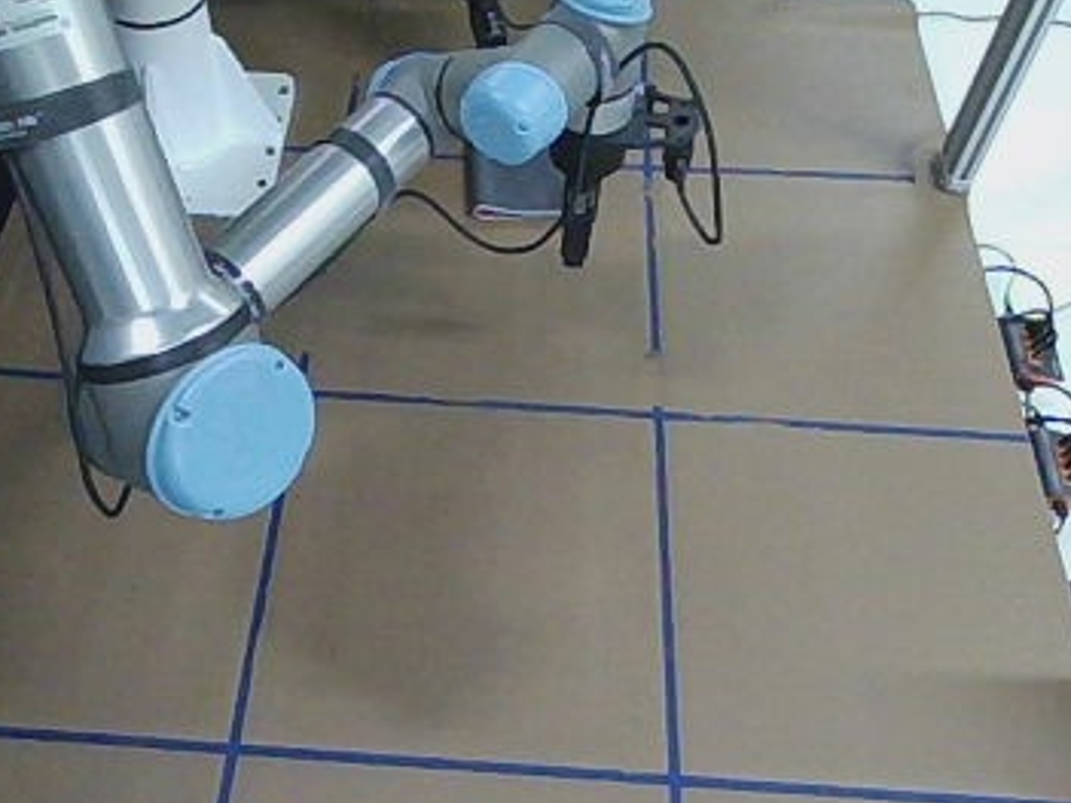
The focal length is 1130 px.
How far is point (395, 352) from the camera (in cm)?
129.0
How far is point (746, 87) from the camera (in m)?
1.566
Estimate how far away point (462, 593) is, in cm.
111.5
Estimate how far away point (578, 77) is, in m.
0.898
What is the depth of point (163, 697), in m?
1.055
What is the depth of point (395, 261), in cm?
137.4
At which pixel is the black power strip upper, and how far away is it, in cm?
(1029, 337), 138.0 cm
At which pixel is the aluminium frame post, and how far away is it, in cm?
(1042, 13), 121.5 cm
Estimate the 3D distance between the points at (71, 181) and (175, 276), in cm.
8.0
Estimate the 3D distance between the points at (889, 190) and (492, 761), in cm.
91.1
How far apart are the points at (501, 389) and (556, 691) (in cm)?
35.8
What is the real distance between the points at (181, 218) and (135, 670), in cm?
53.3
